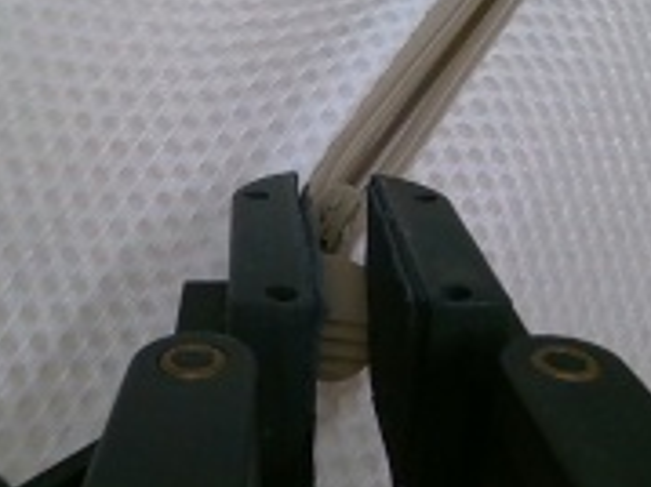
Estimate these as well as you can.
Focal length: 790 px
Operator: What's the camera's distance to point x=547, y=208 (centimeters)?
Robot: 15.0 cm
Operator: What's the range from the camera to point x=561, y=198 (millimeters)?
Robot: 151 mm
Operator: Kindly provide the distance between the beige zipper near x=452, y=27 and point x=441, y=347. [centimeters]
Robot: 9.0 cm
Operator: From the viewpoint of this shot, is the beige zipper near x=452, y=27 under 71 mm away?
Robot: nope
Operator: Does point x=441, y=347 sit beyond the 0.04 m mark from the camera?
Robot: yep
